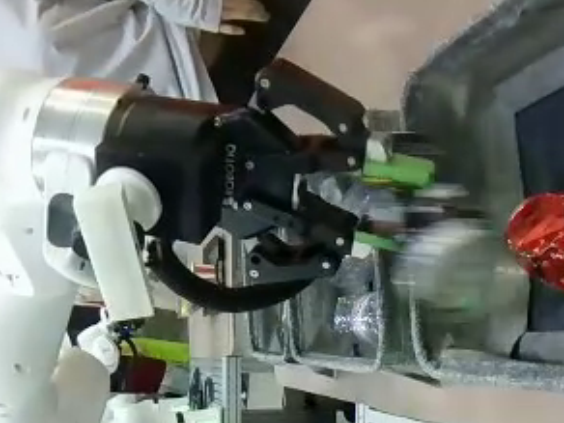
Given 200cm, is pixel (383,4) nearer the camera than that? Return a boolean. true
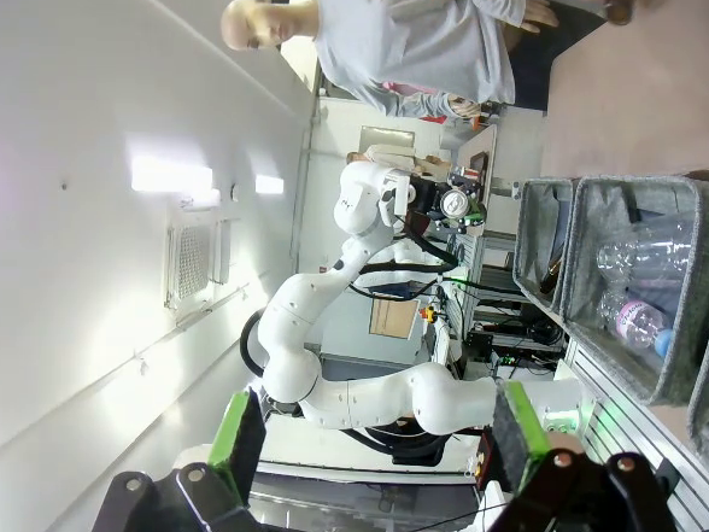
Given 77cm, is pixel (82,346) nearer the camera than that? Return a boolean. false
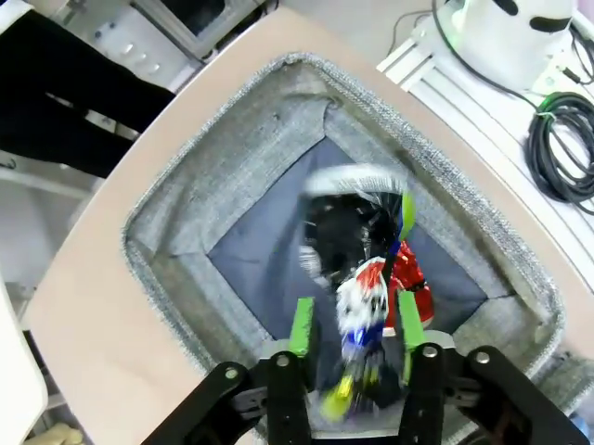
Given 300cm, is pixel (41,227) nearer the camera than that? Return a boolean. true
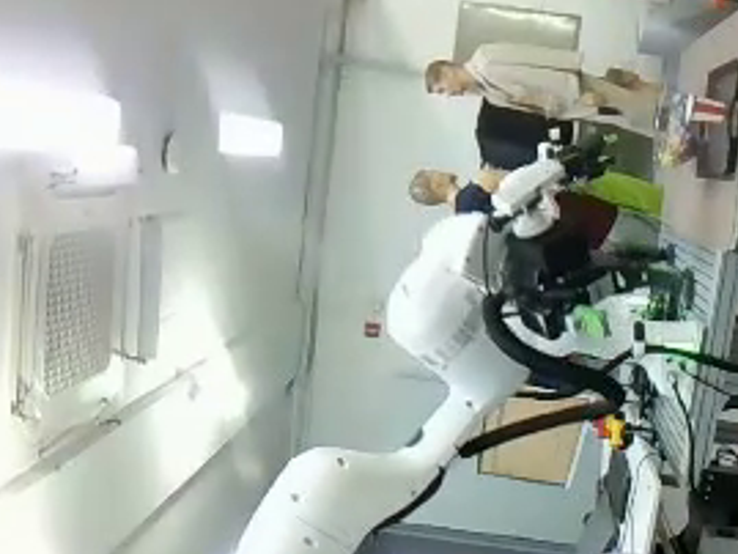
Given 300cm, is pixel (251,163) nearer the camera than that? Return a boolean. false
